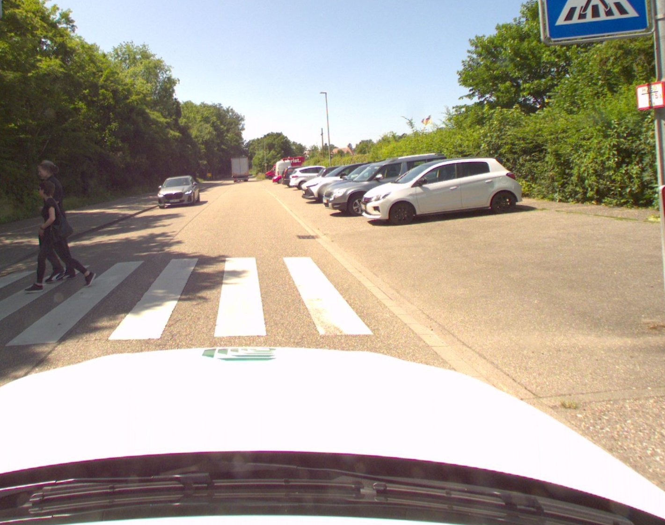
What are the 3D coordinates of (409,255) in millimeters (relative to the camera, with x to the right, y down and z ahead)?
(1190, -147, 8183)

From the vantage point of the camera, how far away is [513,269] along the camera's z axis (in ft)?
22.4

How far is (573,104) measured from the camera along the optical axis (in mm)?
19262

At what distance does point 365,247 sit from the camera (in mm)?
9253

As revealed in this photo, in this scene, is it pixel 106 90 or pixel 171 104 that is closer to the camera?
pixel 106 90

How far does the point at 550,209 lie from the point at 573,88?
30.2 feet

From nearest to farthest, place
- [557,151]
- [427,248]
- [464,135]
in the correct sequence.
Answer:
[427,248] → [557,151] → [464,135]

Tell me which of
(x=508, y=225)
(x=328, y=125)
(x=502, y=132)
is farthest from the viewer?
(x=328, y=125)

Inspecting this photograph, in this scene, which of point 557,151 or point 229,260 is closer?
point 229,260

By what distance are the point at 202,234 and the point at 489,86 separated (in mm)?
21075

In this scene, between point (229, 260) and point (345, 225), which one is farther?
point (345, 225)

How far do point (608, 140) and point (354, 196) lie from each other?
6.21 metres

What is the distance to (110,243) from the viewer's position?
34.2 feet

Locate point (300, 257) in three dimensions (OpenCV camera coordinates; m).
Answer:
(-0.64, -0.10, 8.38)

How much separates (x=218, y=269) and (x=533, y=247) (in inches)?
198

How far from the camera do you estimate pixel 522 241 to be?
28.4 feet

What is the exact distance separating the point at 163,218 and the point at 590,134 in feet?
43.0

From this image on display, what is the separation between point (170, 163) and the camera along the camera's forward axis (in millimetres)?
55184

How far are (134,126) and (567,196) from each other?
31.5m

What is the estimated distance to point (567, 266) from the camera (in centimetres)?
689

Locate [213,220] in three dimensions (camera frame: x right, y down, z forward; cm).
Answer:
(-394, -129, 1445)

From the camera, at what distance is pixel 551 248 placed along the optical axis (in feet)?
26.4

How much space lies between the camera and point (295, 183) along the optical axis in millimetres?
32033
